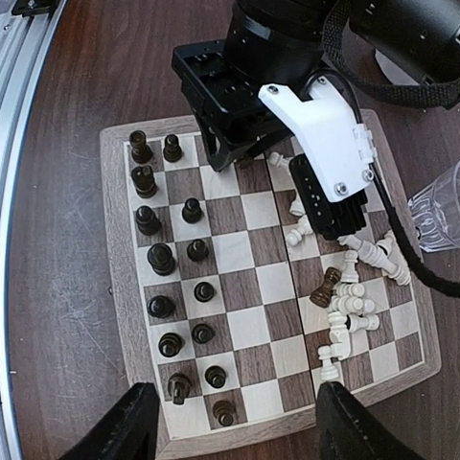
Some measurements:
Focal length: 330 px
<question>How far is it, along the gripper's heading, from the fingertips to the board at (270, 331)?</question>
<answer>About 13.1 centimetres.</answer>
<question>On the wrist camera, does the arm need to shift up or down to be pointed dead at the dark pawn at (172, 152)?</question>
<answer>Up in the wrist-cam view.</answer>
<question>What's the camera's distance to the dark pawn at (172, 152)?</question>
<answer>It's 25.9 centimetres away.</answer>
<question>What left-right shift would put the TCP in line with the dark pawn at (172, 152)?</question>
<answer>Close to 5.1 centimetres to the left.</answer>
<question>Say whether the arm needs to shift left or right to align with the board.</question>
<answer>Right, I think.</answer>
